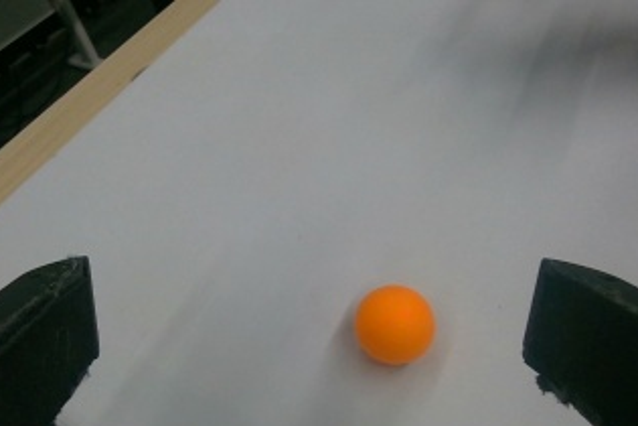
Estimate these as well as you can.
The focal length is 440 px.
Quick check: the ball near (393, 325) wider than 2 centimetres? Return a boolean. True
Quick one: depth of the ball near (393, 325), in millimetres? 214
